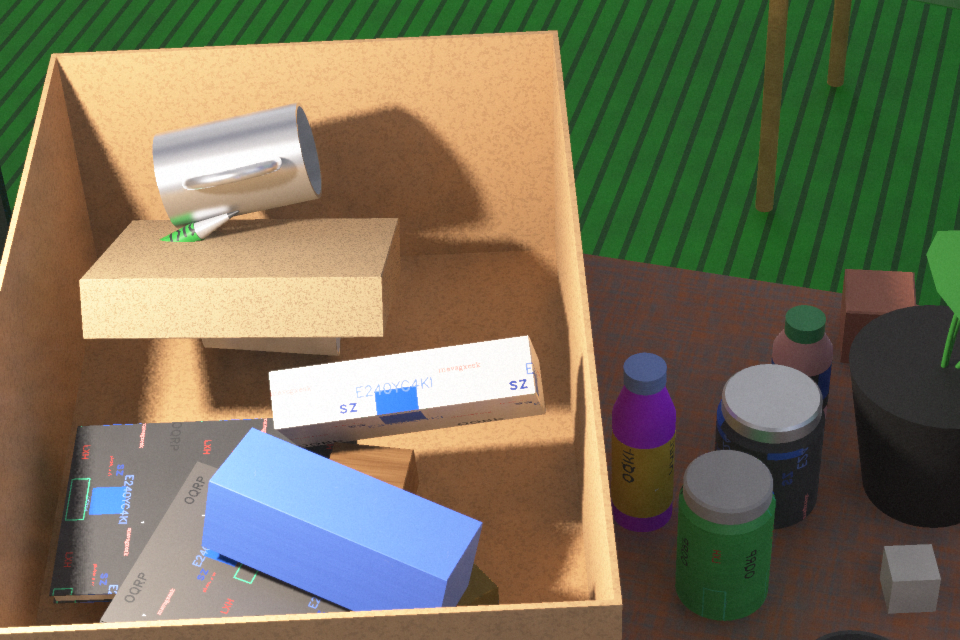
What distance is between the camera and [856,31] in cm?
354.6

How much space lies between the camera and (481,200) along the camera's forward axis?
1679mm

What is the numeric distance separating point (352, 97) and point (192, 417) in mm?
286

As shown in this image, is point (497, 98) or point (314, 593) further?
point (497, 98)

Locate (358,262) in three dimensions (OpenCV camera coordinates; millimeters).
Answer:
(-87, -41, 1425)

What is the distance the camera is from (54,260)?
1.533 meters

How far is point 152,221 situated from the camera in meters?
1.566

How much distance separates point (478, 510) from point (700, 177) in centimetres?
182.5

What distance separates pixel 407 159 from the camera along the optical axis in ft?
5.412

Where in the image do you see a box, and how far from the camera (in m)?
(408, 392), 1.320 m

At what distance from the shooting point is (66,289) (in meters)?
1.572

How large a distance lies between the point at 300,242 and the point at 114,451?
208 millimetres

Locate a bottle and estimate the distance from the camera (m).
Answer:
(643, 446), 1.407 m

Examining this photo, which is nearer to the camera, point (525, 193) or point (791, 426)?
point (791, 426)

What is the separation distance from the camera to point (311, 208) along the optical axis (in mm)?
1679

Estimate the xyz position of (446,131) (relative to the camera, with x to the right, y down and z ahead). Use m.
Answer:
(-0.027, -0.154, 1.633)

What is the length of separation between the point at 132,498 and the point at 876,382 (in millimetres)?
528

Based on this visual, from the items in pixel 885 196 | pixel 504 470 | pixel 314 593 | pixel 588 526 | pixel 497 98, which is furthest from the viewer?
pixel 885 196

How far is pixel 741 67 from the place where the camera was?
3471 mm
